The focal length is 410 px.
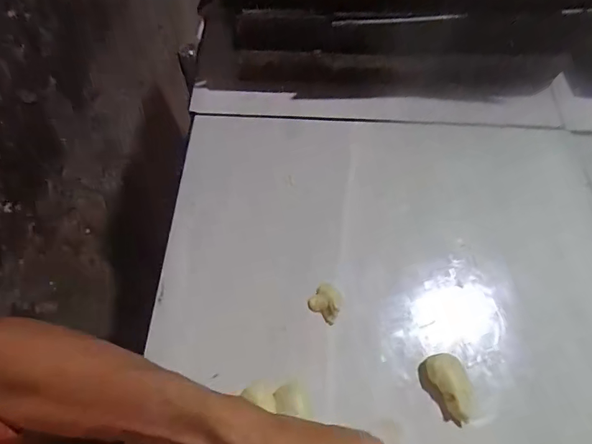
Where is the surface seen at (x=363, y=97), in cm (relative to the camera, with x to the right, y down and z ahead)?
(9.3, -17.1, 56.8)

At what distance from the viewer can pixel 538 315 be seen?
0.43 meters

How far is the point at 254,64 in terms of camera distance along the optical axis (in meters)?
0.54

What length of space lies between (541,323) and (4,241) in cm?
58.2

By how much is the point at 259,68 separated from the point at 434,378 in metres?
0.42

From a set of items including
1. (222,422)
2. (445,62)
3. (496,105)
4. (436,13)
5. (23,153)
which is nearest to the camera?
(222,422)

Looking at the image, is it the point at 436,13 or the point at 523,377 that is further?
the point at 436,13

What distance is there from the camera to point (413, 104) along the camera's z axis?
1.863ft

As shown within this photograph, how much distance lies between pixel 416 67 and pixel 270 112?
0.653 ft

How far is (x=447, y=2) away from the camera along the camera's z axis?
18.22 inches

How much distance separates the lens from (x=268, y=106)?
554 mm

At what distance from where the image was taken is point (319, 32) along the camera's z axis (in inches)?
19.41

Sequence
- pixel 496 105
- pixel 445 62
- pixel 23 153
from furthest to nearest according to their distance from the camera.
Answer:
pixel 496 105, pixel 445 62, pixel 23 153

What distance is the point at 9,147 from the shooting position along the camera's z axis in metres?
0.39

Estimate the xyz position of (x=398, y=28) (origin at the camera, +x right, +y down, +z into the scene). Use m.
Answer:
(0.121, -0.228, 0.487)

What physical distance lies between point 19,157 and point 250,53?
0.29 meters

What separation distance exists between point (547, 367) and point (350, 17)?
434 millimetres

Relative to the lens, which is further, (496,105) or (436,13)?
(496,105)

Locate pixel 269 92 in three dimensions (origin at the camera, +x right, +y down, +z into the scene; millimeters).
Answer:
(-36, -177, 563)

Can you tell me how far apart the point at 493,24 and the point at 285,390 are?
1.532 ft

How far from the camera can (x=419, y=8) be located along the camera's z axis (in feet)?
1.53

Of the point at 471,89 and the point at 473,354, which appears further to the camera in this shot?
the point at 471,89

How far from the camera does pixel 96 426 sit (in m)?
0.29
